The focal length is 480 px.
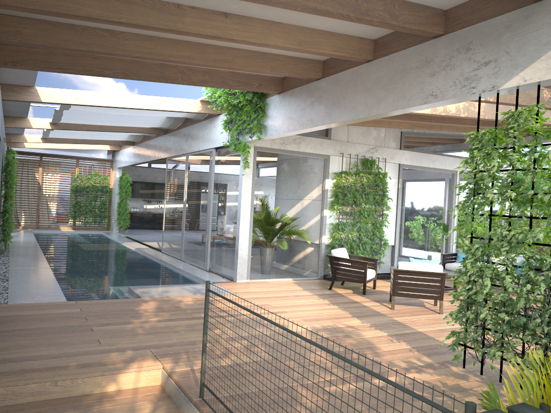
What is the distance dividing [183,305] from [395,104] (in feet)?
13.2

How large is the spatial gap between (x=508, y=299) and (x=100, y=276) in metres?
7.67

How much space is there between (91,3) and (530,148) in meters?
4.15

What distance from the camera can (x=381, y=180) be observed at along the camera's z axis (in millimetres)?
10775

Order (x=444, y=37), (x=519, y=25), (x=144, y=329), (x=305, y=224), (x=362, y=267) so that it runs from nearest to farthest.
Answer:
(x=519, y=25)
(x=444, y=37)
(x=144, y=329)
(x=362, y=267)
(x=305, y=224)

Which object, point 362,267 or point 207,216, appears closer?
point 362,267

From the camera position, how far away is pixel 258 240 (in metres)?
9.44

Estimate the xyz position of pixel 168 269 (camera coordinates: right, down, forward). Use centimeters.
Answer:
(-246, 144, 1098)

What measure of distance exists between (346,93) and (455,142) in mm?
6723

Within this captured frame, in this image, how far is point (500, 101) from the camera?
733 centimetres

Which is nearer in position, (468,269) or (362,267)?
(468,269)

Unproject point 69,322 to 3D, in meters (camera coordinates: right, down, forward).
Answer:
(-2.44, 1.38, 5.66)

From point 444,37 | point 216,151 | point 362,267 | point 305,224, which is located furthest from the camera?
point 216,151

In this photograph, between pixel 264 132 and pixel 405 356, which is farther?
pixel 264 132

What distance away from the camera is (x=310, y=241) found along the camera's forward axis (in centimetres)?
1004

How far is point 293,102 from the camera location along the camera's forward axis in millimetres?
7613

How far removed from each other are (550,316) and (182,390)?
3.06 m

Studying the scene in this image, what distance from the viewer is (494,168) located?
4372 millimetres

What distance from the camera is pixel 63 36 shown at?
5.29m

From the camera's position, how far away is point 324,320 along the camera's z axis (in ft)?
21.2

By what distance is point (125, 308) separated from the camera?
649 centimetres

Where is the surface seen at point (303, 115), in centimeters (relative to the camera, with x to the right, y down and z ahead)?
(43, -139, 733)

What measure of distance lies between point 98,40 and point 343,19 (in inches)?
112
